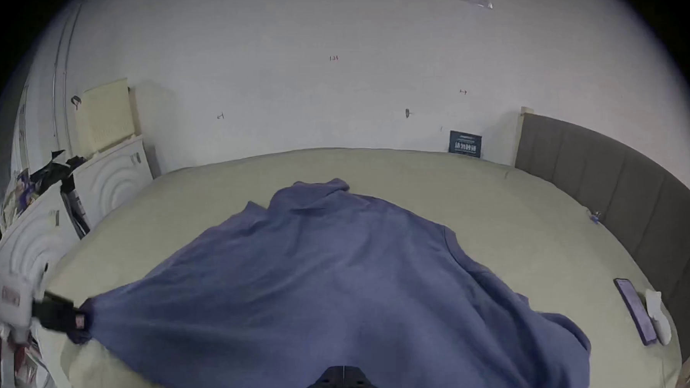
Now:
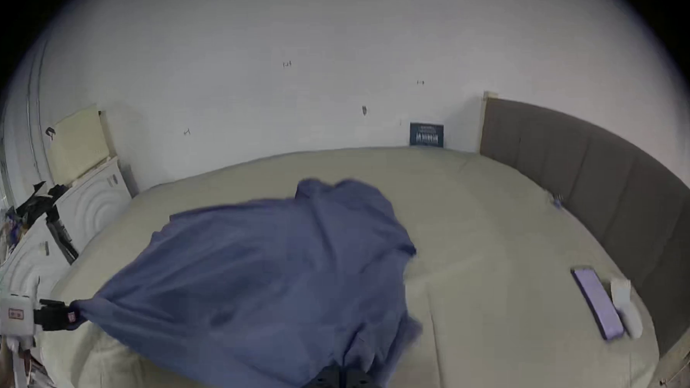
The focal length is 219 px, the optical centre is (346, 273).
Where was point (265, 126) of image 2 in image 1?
[304, 119]
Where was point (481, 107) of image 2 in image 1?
[518, 122]
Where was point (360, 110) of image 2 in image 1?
[403, 112]
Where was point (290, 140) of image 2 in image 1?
[328, 135]
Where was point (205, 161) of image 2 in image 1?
[235, 149]
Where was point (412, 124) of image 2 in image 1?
[452, 132]
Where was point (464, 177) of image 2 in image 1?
[511, 186]
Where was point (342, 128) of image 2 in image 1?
[382, 128]
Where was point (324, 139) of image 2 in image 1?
[364, 137]
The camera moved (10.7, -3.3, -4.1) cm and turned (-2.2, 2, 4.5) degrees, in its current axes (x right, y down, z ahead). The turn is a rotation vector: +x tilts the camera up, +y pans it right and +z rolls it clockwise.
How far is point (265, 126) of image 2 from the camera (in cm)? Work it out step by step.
Match in image 1: (304, 119)
Lens distortion: too large to triangulate
Depth by eye ~ 88.0 cm
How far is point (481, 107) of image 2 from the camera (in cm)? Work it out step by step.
Match in image 1: (518, 122)
Lens distortion: too large to triangulate
Depth by eye ~ 73.7 cm
